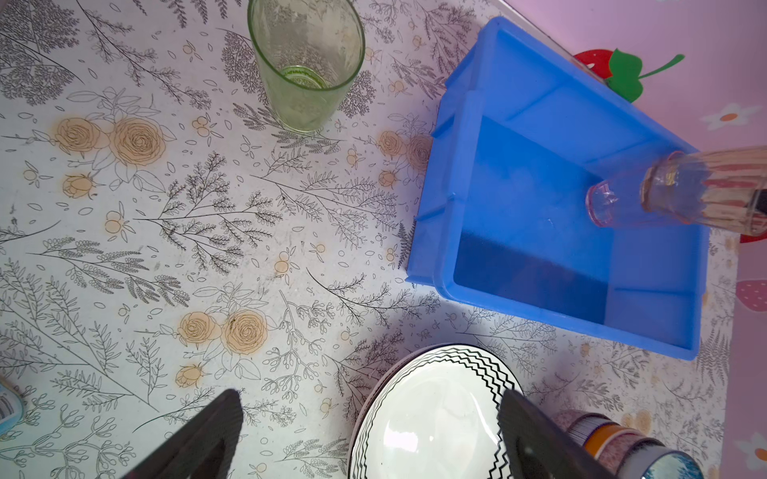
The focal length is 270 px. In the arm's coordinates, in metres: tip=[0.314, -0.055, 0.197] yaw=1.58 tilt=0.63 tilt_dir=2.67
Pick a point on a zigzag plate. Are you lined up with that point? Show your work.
Zigzag plate: at (436, 427)
Spot straight below the gripper: (310, 321)
Error right in the picture ≈ 0.136 m
Error up in the picture ≈ -0.114 m
Picture right, in the arm's axes = (cos(yaw), sin(yaw)) = (cos(1.58), sin(1.58)) = (-0.009, 1.000)
Picture up, in the arm's axes = (-sin(yaw), cos(yaw)) = (-1.000, -0.009)
Move = error right · picture right + error up · picture up = 0.136 · (-0.009, 1.000) + (-0.114) · (-1.000, -0.009) = (0.113, 0.137) m
Target = tip + move = (0.314, -0.055) + (0.113, 0.137) = (0.427, 0.082) m
Distance to move = √(0.113² + 0.137²) = 0.178 m
Lined up (within 0.02 m)? 0.178 ≥ 0.02, so no
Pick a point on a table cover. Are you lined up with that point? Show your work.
Table cover: at (165, 248)
Spot straight below the gripper: (310, 321)
Error right in the picture ≈ -0.126 m
Error up in the picture ≈ 0.066 m
Picture right, in the arm's axes = (cos(yaw), sin(yaw)) = (cos(1.58), sin(1.58)) = (-0.009, 1.000)
Picture up, in the arm's axes = (-sin(yaw), cos(yaw)) = (-1.000, -0.009)
Move = error right · picture right + error up · picture up = -0.126 · (-0.009, 1.000) + 0.066 · (-1.000, -0.009) = (-0.065, -0.127) m
Target = tip + move = (0.314, -0.055) + (-0.065, -0.127) = (0.249, -0.182) m
Distance to move = √((-0.065)² + (-0.127)²) = 0.143 m
Lined up (within 0.02 m)? 0.143 ≥ 0.02, so no
